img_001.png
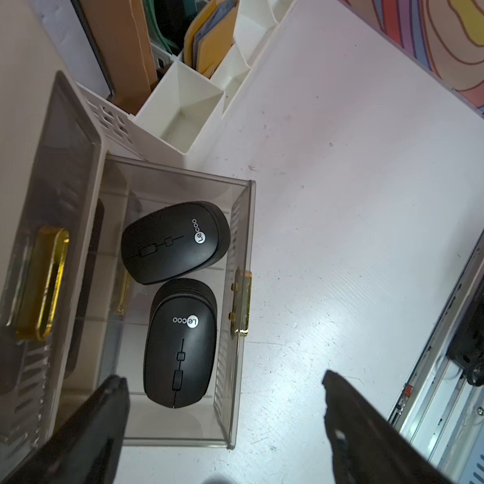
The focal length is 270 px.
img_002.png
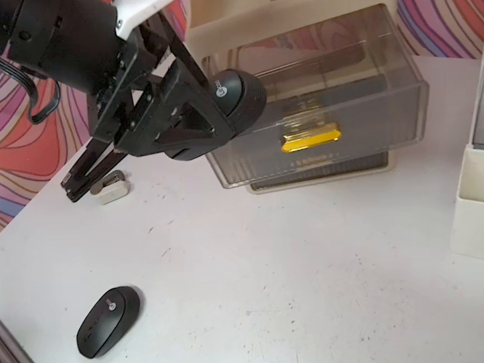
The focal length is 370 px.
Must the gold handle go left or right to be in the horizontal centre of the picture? left
